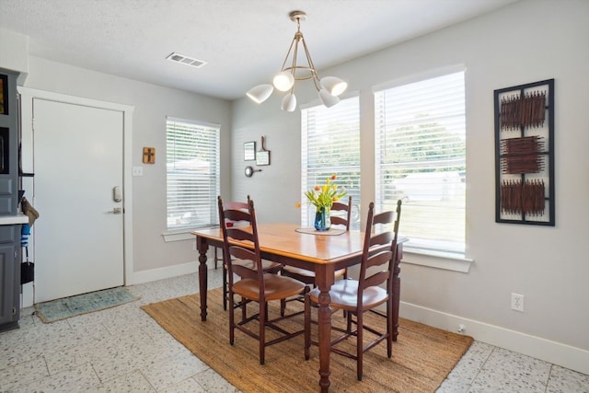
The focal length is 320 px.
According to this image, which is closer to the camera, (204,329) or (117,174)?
(204,329)

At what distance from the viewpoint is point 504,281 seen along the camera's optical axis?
234 cm

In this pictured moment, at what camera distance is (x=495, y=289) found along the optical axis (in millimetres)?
2379

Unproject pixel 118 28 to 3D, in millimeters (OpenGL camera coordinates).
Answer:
(-1435, 1372, -2590)

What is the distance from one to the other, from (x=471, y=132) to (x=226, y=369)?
2.46 m

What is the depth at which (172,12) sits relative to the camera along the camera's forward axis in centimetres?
236

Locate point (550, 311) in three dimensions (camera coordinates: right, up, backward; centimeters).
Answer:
(173, -78, -215)

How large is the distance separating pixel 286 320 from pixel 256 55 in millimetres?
2537

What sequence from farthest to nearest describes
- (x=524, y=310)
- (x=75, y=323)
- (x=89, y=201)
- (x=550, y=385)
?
(x=89, y=201) → (x=75, y=323) → (x=524, y=310) → (x=550, y=385)

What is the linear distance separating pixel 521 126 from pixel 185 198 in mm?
3834

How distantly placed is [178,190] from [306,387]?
3211mm

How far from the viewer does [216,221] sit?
188 inches

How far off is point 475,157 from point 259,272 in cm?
185

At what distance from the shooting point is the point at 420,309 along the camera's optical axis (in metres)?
2.76

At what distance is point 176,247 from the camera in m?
4.27

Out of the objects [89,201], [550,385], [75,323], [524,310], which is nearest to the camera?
[550,385]

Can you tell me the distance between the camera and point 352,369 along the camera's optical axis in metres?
2.04

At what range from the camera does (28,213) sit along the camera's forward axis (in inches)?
113

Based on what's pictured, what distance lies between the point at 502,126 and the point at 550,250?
92 centimetres

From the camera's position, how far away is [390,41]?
285 centimetres

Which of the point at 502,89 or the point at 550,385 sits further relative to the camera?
the point at 502,89

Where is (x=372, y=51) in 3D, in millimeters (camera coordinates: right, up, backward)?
(744, 1390, -3041)
